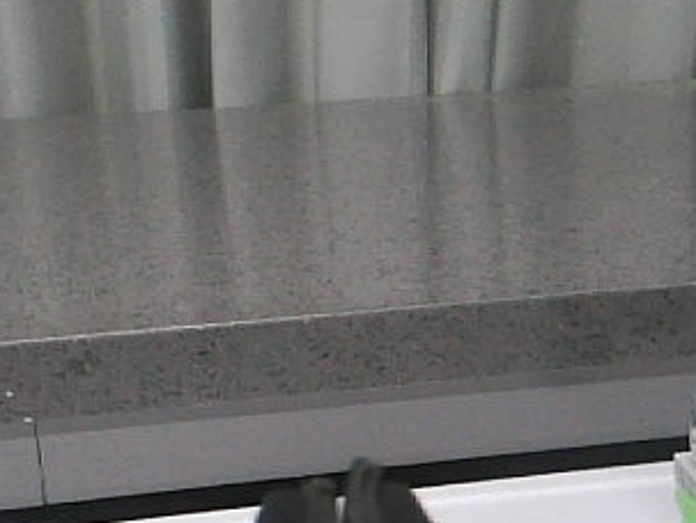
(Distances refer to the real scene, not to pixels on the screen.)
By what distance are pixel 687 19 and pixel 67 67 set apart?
637mm

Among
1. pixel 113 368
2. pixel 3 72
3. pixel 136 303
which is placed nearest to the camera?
pixel 113 368

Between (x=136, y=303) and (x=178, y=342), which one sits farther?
(x=136, y=303)

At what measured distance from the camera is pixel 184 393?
51.5 cm

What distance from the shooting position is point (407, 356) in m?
0.525

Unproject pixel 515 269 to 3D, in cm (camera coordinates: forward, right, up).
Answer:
(57.0, 8.5, -0.4)

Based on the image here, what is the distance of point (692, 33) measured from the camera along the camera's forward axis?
119.7 centimetres

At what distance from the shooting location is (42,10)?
1.088 meters

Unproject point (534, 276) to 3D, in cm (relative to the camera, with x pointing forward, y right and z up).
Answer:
(56.1, 9.2, -0.8)

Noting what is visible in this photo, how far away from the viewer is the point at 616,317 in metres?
0.534

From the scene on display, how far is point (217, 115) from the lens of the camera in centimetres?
108.1

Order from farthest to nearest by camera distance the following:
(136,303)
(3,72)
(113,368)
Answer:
(3,72)
(136,303)
(113,368)

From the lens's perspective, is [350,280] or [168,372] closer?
[168,372]

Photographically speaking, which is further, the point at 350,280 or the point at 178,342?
the point at 350,280

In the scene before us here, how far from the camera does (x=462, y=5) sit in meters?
1.131

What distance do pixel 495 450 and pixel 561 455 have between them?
0.035m

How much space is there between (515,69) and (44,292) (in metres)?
0.717

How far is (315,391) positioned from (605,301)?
14.3 cm

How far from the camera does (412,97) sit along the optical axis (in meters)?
1.134

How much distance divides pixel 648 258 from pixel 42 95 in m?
0.713

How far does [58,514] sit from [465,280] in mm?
228

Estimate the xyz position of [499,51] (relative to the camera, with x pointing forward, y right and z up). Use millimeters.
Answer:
(1157, 154, 213)

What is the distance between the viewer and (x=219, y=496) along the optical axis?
0.549 m
